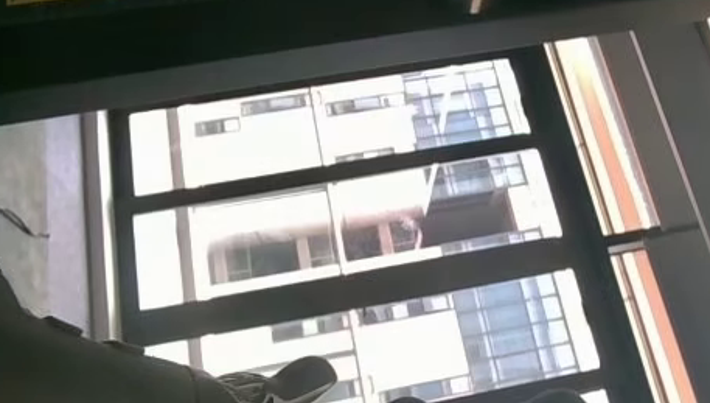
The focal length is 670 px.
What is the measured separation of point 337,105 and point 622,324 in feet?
5.236

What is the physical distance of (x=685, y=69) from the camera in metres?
2.898

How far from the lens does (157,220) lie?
2.992 metres

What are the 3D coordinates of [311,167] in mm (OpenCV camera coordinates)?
(-188, -150, 3050)

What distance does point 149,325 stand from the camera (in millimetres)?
2846

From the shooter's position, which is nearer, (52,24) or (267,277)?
(52,24)

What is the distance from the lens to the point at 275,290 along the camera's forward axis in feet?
9.356

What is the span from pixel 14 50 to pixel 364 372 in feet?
8.039

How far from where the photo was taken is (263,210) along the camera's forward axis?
117.81 inches

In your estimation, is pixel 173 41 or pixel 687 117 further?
pixel 687 117

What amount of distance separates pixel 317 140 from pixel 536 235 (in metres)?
1.072

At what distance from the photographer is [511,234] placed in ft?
9.446

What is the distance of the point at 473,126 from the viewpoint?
307.0 cm

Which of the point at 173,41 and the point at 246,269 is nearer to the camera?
the point at 173,41

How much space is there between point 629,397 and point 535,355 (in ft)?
1.375

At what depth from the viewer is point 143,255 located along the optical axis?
293.4 centimetres

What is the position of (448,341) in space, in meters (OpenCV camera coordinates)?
(0.392, 0.585, 2.744)

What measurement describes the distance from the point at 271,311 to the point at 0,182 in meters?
2.189

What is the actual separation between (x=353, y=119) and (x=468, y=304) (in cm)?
100.0

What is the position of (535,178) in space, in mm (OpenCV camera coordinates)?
(813, -104, 2963)

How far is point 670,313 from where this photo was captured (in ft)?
8.852
